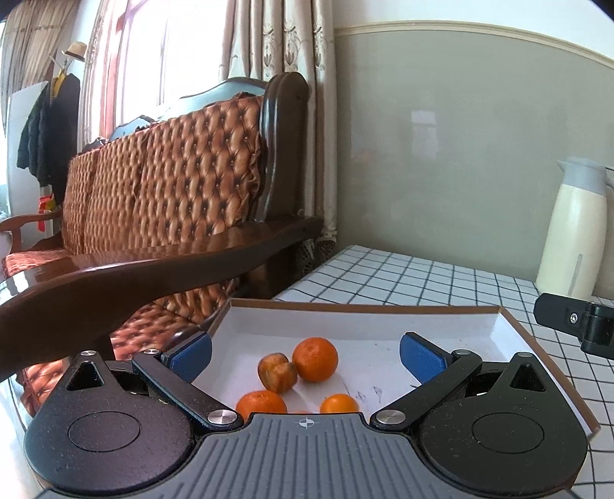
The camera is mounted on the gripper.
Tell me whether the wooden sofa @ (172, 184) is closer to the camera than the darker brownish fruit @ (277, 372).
no

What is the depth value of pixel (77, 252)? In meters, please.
The camera is 1.057 m from pixel (77, 252).

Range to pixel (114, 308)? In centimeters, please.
Around 24.7 cm.

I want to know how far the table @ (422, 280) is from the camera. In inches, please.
Maybe 19.0 in.

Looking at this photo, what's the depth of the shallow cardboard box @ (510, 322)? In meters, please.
Around 0.268 m.

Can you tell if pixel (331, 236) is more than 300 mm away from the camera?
yes

